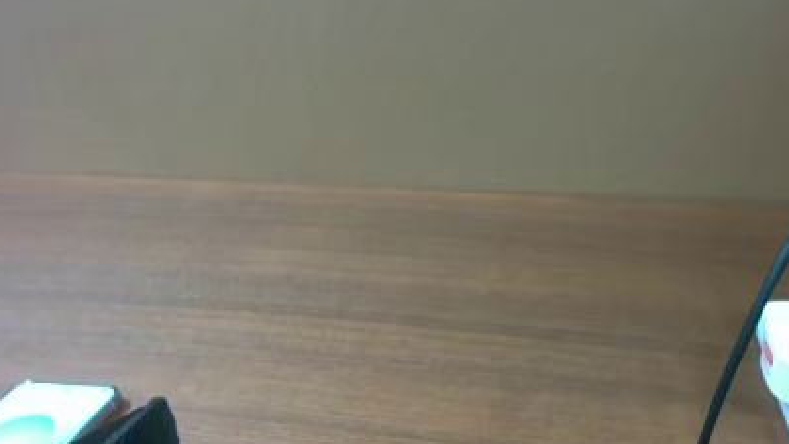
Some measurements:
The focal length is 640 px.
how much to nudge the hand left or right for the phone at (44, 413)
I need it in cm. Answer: 25.0 left
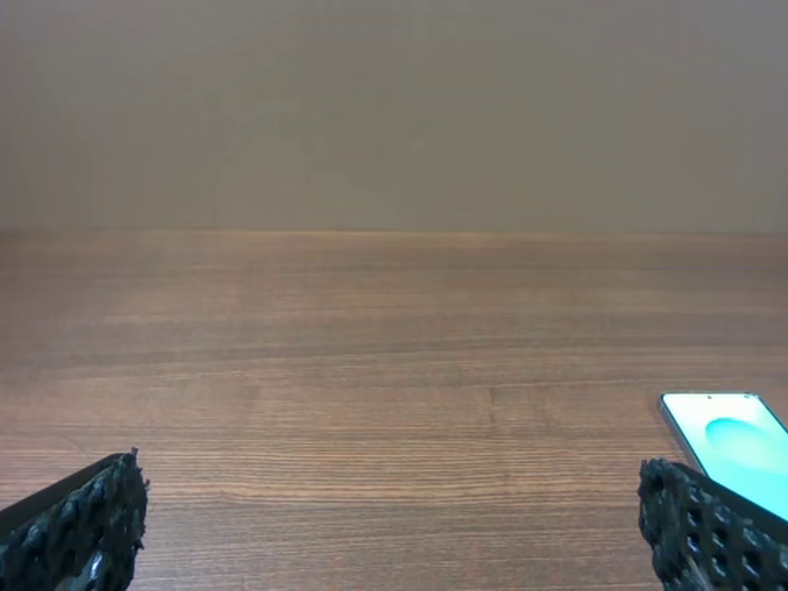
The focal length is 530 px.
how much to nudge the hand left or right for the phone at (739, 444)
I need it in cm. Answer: 21.1 right
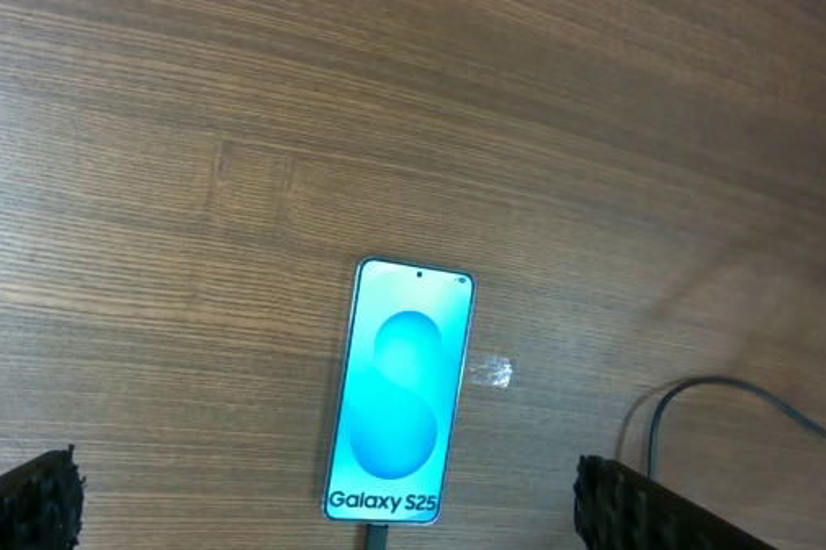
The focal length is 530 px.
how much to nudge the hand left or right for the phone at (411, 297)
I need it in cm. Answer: 4.1 right
